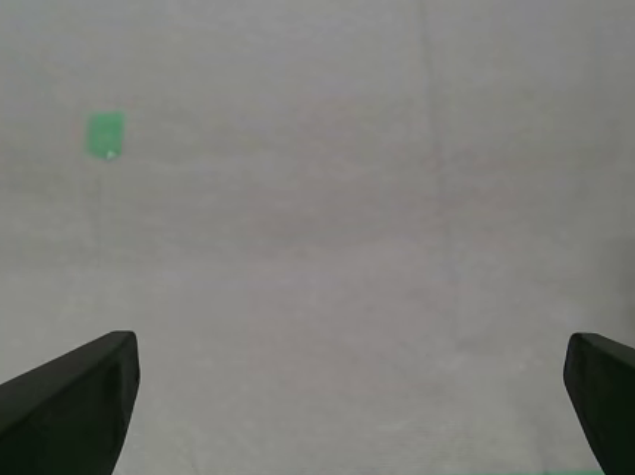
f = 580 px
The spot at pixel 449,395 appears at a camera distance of 10.5 in.
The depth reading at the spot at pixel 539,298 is 11.1 in.
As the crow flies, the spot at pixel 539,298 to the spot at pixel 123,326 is 8.0 in.
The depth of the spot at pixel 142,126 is 11.9 in.
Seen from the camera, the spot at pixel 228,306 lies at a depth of 10.8 in.
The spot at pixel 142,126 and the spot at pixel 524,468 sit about 9.9 in from each other.
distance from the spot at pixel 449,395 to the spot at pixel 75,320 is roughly 7.1 in
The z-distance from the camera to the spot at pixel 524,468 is 10.1 in.
